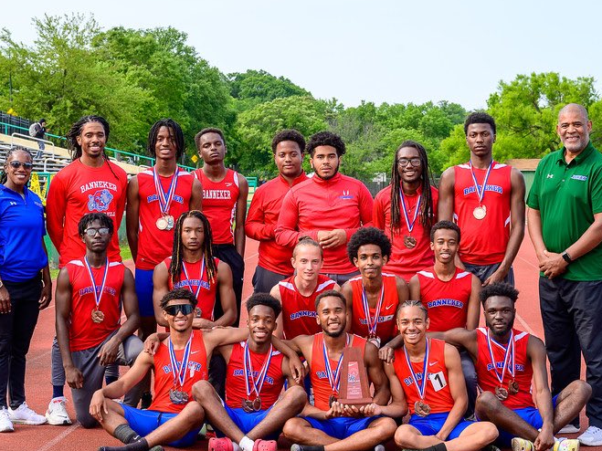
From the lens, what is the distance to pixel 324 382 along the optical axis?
5631mm

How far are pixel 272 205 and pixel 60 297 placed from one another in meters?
1.84

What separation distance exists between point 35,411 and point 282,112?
6956 cm

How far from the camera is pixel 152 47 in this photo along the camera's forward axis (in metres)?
69.4

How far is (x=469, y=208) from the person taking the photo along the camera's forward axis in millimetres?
6302

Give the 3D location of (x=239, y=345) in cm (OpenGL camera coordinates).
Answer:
(-38, -75, -573)

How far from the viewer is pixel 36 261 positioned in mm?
6203

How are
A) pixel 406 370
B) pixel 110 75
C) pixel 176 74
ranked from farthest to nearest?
1. pixel 176 74
2. pixel 110 75
3. pixel 406 370

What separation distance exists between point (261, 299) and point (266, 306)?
2.3 inches

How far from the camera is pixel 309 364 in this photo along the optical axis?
18.8ft

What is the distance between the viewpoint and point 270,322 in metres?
5.65

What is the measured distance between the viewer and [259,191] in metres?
7.20

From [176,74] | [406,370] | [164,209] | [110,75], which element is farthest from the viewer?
[176,74]

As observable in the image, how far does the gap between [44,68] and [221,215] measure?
3919 centimetres

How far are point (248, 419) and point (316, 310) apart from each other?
84 cm

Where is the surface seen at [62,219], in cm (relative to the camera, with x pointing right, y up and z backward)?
(-171, 4, -659)

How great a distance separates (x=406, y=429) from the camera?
530 centimetres

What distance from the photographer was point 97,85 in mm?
43955

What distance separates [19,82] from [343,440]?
41187mm

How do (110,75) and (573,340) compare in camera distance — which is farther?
(110,75)

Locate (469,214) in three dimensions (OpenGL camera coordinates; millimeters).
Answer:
(1156, 78, -6290)

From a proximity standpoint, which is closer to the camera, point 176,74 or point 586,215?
point 586,215

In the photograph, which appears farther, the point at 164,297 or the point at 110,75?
the point at 110,75
